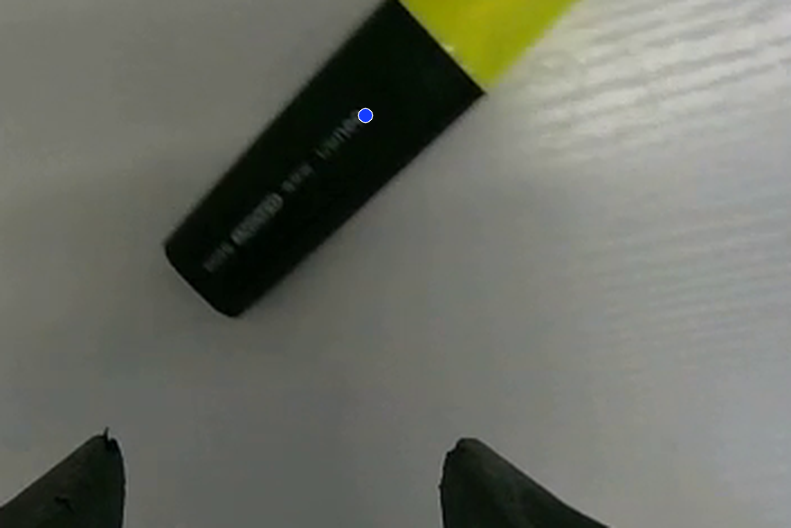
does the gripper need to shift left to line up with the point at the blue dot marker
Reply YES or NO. NO.
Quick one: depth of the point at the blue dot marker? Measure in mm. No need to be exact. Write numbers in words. One hundred seventy-six millimetres.
